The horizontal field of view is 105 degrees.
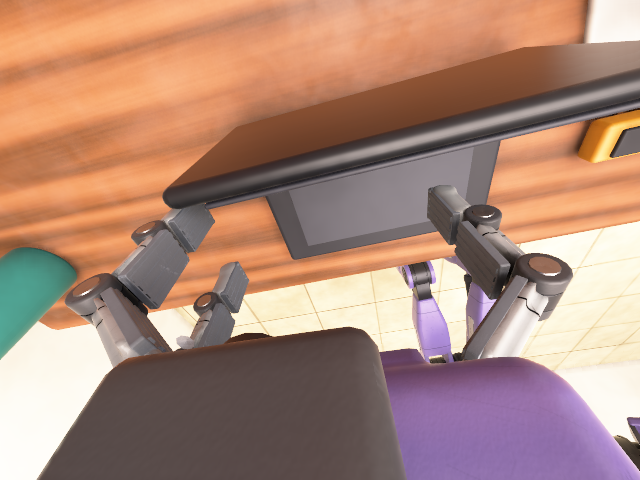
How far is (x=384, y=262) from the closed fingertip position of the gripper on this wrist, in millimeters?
246

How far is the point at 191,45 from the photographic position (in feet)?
0.67

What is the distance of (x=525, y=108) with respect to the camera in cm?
9.8

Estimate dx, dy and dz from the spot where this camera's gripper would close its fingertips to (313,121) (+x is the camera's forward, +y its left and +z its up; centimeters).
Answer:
(0.7, 0.6, 6.8)

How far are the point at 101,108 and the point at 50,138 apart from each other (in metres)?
0.07

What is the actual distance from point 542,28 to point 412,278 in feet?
2.25

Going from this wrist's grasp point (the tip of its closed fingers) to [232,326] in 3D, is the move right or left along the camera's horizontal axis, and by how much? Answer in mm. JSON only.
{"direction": "left", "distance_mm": 55}

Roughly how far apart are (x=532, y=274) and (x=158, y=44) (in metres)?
0.29

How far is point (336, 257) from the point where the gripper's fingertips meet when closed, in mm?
215

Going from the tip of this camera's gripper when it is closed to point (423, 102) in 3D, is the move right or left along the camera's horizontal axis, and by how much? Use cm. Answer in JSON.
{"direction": "right", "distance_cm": 5.4}

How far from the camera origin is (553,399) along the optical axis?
3.3 centimetres

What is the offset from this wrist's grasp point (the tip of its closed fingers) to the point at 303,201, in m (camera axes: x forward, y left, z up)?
(0.130, 0.021, 0.034)

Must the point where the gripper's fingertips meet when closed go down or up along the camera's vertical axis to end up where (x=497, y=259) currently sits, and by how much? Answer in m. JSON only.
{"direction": "down", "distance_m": 0.018}

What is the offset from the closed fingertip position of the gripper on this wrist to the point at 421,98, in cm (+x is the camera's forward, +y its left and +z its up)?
(-1.4, -5.7, 7.1)

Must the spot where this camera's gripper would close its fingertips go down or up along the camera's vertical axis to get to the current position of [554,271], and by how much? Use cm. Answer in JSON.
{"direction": "down", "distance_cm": 2.1}

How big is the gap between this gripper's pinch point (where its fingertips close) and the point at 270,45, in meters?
0.17

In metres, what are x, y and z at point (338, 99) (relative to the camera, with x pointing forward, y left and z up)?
(0.210, -0.016, 0.121)

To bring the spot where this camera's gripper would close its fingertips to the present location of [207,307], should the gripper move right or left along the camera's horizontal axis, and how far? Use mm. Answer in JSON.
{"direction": "left", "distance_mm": 67}

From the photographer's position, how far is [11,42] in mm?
199

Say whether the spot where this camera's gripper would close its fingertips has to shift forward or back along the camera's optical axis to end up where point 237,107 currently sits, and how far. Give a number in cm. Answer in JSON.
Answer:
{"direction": "forward", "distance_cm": 8.0}
